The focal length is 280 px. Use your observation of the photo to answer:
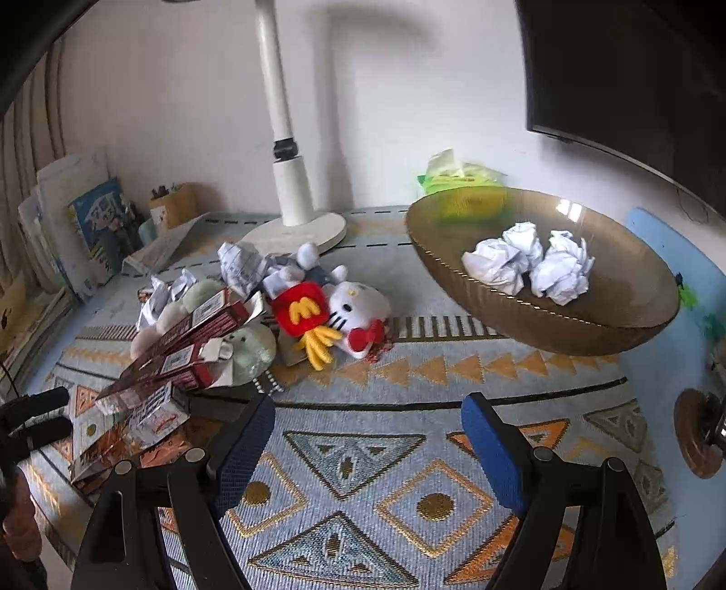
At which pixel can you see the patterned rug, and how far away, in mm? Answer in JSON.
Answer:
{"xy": [363, 477], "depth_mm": 134}

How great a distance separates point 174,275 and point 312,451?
0.361 meters

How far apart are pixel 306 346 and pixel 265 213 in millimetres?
373

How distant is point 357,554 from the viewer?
3.97 inches

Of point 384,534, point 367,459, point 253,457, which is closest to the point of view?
point 253,457

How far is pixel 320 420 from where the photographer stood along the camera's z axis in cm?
16.5

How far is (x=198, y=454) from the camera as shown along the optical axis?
6.6 centimetres

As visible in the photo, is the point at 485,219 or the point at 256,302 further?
the point at 485,219

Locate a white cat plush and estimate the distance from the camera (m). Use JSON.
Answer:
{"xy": [359, 313], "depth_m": 0.192}

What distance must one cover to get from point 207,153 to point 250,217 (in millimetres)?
155

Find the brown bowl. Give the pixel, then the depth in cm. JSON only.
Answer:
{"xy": [590, 327], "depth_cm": 10.6}

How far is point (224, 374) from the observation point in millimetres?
147

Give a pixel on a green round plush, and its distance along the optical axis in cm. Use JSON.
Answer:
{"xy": [247, 350], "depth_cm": 16.1}

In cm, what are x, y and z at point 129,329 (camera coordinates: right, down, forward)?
(-29.9, 1.2, 25.9)

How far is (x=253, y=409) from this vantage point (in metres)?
0.093

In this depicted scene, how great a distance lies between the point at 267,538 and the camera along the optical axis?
10.7 centimetres

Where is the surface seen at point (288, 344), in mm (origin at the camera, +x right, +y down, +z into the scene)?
(-57, 18, 198)

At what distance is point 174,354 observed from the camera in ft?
0.499

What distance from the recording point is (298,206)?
362 millimetres

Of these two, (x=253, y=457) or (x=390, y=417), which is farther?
(x=390, y=417)

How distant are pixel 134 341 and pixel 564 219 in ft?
1.574
